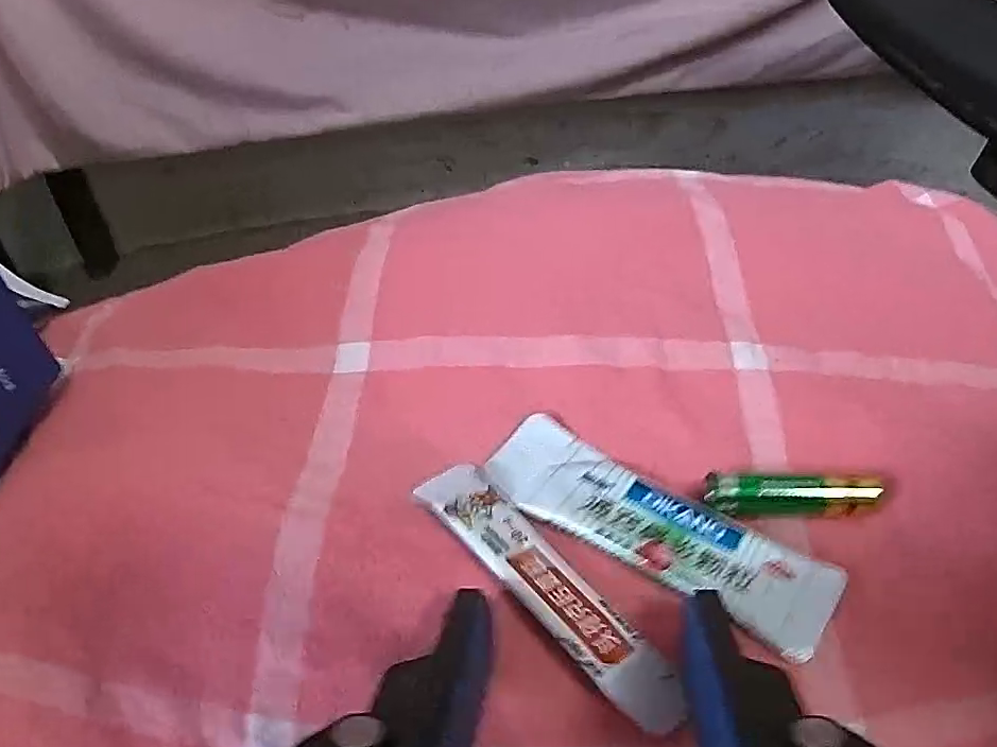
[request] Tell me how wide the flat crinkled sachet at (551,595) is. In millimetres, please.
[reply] 12 mm
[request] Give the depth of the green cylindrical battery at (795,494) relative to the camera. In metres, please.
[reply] 0.137 m
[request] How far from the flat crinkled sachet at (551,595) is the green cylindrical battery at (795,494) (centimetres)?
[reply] 5.8 cm
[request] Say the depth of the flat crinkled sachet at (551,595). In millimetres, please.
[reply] 120 mm
